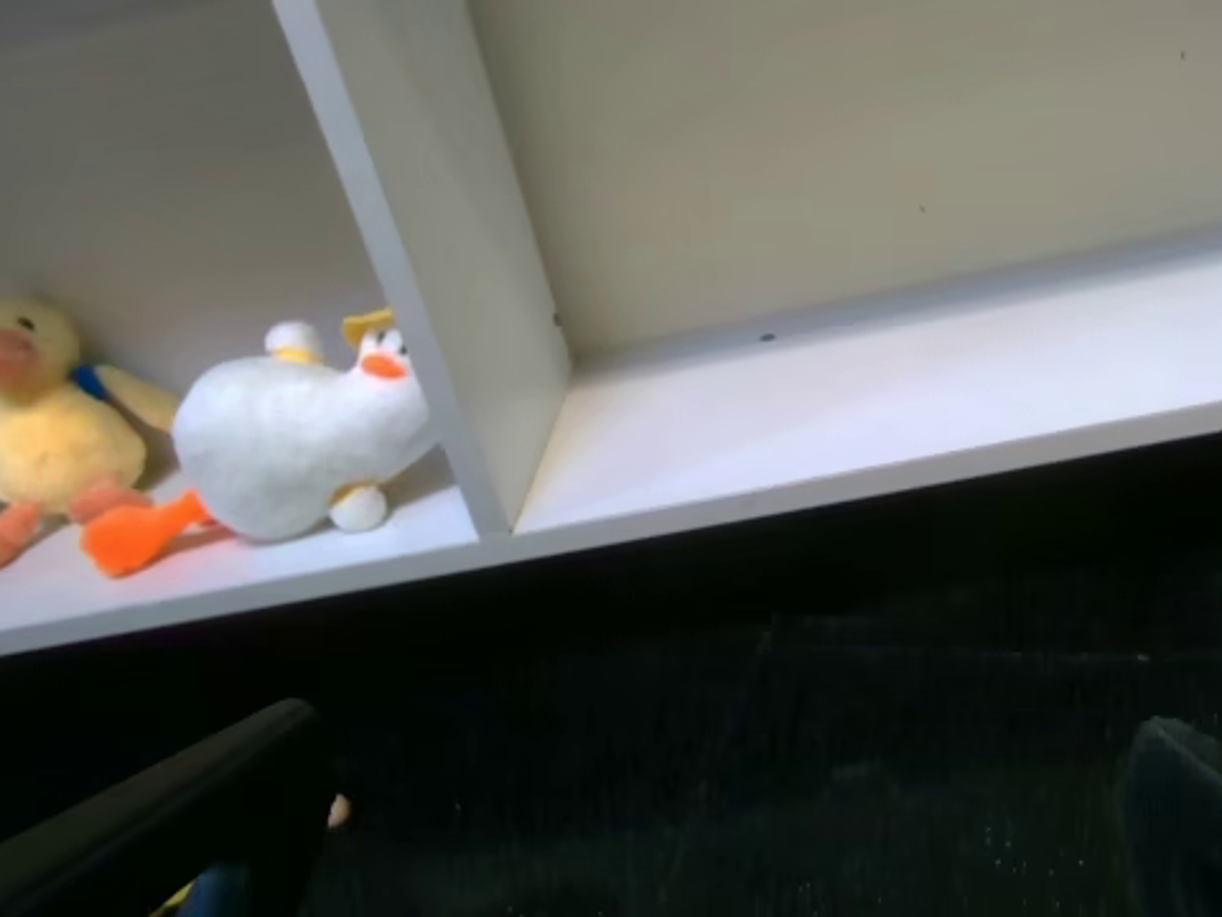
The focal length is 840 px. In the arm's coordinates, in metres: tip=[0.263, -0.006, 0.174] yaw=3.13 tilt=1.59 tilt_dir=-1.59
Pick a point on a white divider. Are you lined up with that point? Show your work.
White divider: at (388, 54)
Where the gripper would land, going straight down: below the picture
Error right in the picture: about -0.104 m
Error up in the picture: about 0.244 m
Picture right, in the arm's axes = (cos(yaw), sin(yaw)) = (cos(3.13), sin(3.13)) = (-1.000, 0.012)
Picture up, in the arm's axes = (-sin(yaw), cos(yaw)) = (-0.012, -1.000)
Move = error right * picture right + error up * picture up = -0.104 * (-1.000, 0.012) + 0.244 * (-0.012, -1.000) = (0.101, -0.245) m
Target = tip + move = (0.263, -0.006) + (0.101, -0.245) = (0.364, -0.251) m
Distance to move = sqrt(0.101^2 + (-0.245)^2) = 0.265 m
Lined up (within 0.02 m)? 0.265 >= 0.02, so no
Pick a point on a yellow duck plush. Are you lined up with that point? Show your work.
Yellow duck plush: at (49, 434)
Where the gripper would land, going straight down: below the picture
Error right in the picture: about -0.347 m
Error up in the picture: about 0.283 m
Picture right, in the arm's axes = (cos(yaw), sin(yaw)) = (cos(3.13), sin(3.13)) = (-1.000, 0.012)
Picture up, in the arm's axes = (-sin(yaw), cos(yaw)) = (-0.012, -1.000)
Move = error right * picture right + error up * picture up = -0.347 * (-1.000, 0.012) + 0.283 * (-0.012, -1.000) = (0.344, -0.287) m
Target = tip + move = (0.263, -0.006) + (0.344, -0.287) = (0.607, -0.293) m
Distance to move = sqrt(0.344^2 + (-0.287)^2) = 0.448 m
Lined up (within 0.02 m)? 0.448 >= 0.02, so no
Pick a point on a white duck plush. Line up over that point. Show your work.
White duck plush: at (299, 431)
Where the gripper would land, going straight down: below the picture
Error right in the picture: about -0.186 m
Error up in the picture: about 0.224 m
Picture right, in the arm's axes = (cos(yaw), sin(yaw)) = (cos(3.13), sin(3.13)) = (-1.000, 0.012)
Picture up, in the arm's axes = (-sin(yaw), cos(yaw)) = (-0.012, -1.000)
Move = error right * picture right + error up * picture up = -0.186 * (-1.000, 0.012) + 0.224 * (-0.012, -1.000) = (0.183, -0.226) m
Target = tip + move = (0.263, -0.006) + (0.183, -0.226) = (0.446, -0.232) m
Distance to move = sqrt(0.183^2 + (-0.226)^2) = 0.291 m
Lined up before moving (within 0.02 m)? 0.291 >= 0.02, so no
